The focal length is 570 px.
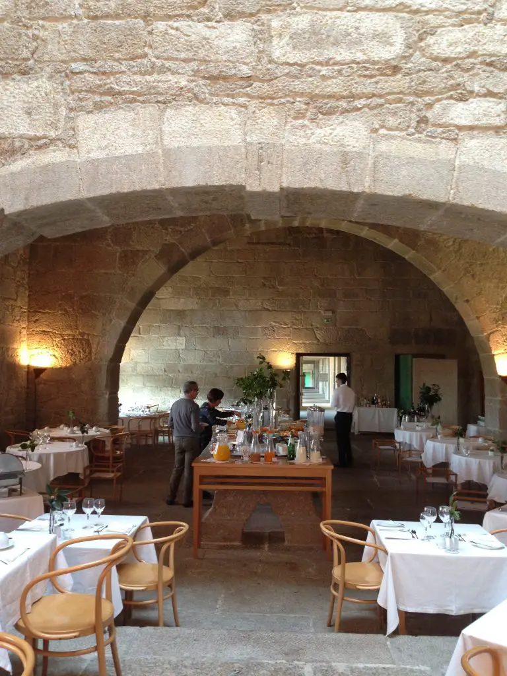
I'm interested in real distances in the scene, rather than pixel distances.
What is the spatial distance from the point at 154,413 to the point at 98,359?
322 centimetres

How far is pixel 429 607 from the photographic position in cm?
289

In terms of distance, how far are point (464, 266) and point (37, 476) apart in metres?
5.58

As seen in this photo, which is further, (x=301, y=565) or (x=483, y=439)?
(x=483, y=439)

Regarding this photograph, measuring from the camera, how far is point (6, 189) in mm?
2824

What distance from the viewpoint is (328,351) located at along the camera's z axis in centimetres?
1143

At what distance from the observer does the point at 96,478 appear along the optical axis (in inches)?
237

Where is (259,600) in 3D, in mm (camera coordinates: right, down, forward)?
(39, 1631, 3537)

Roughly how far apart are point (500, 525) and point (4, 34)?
4118mm

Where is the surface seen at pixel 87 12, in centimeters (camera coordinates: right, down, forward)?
(-84, -164, 287)

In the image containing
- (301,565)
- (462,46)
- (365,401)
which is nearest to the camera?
(462,46)

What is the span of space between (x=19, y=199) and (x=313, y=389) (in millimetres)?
20852

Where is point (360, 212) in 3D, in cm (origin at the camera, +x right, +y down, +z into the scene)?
(58, -68, 309)

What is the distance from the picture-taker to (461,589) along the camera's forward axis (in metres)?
2.87

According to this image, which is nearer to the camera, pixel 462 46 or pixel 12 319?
pixel 462 46

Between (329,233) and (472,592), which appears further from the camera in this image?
(329,233)

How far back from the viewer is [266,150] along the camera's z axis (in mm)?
2787

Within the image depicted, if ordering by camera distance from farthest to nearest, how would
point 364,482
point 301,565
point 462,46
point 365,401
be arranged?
1. point 365,401
2. point 364,482
3. point 301,565
4. point 462,46

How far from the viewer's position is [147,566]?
3.26m

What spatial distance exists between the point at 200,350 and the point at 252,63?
875 centimetres

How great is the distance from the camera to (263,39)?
2814 mm

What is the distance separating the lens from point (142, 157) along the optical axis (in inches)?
110

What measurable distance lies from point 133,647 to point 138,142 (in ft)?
7.94
